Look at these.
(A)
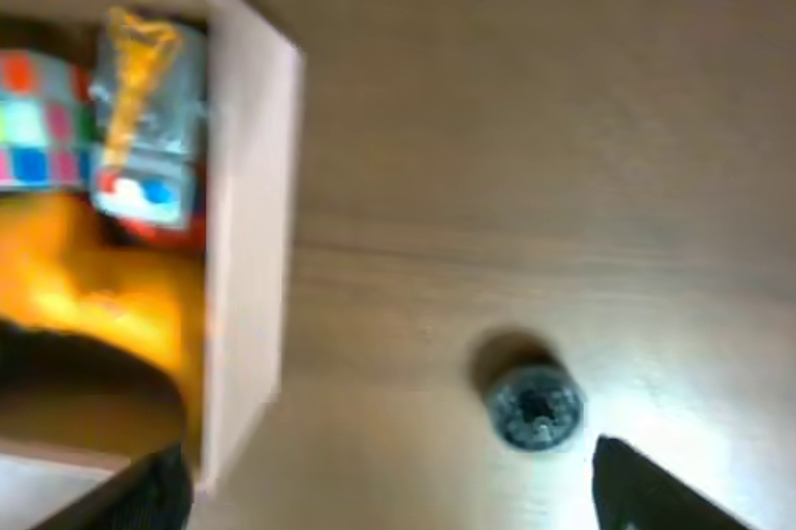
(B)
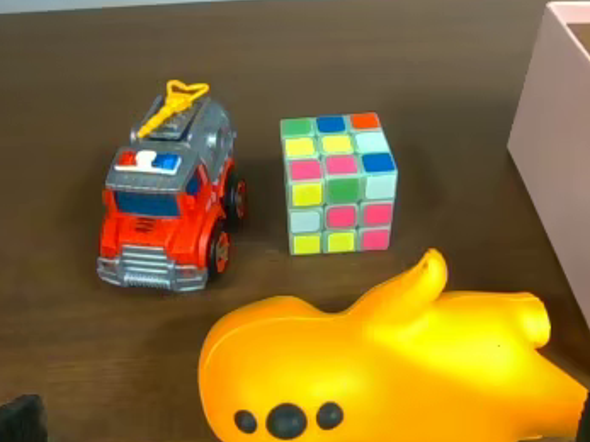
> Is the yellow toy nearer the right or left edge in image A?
Left
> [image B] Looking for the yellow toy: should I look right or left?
Right
